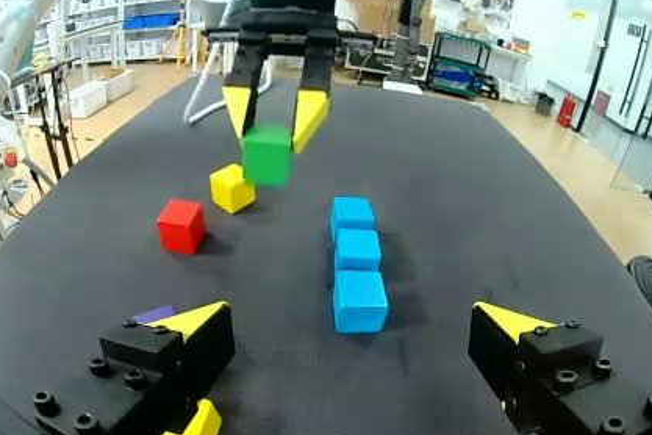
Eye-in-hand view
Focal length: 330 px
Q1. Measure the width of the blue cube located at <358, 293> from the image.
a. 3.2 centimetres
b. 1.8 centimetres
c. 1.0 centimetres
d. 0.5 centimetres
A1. a

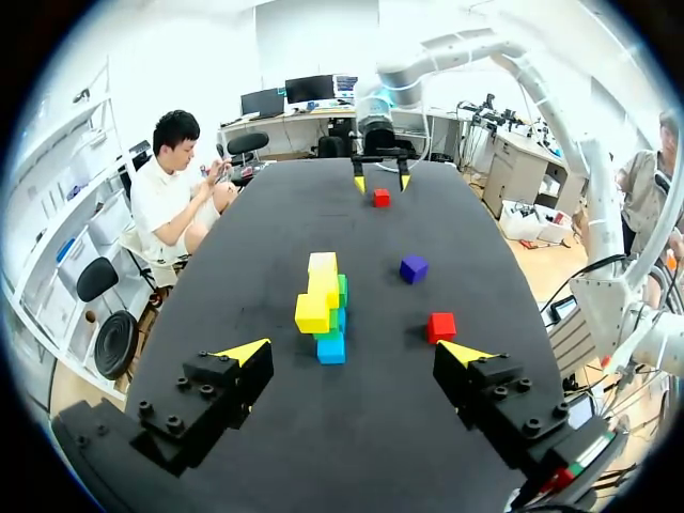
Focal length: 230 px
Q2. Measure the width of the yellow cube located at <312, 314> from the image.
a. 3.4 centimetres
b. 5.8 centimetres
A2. a

